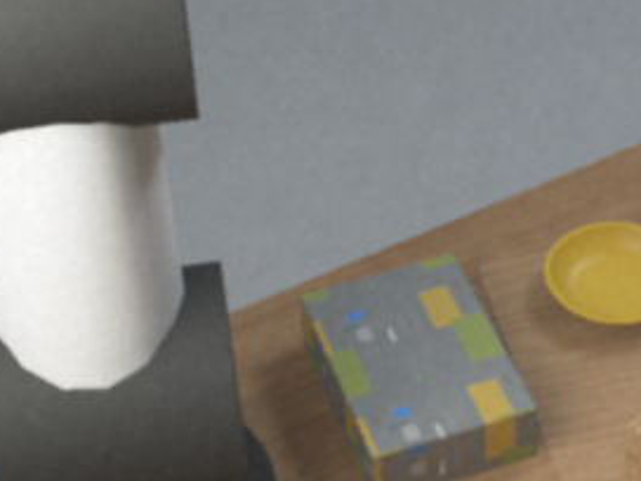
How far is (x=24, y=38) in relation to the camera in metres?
0.696

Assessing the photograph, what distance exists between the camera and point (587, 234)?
1041 mm

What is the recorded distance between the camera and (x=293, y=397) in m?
0.988

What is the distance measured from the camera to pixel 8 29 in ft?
2.276

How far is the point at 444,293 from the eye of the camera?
0.983m

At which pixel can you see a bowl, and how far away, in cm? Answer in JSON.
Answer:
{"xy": [616, 272], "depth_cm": 103.2}

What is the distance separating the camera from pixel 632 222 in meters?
1.068
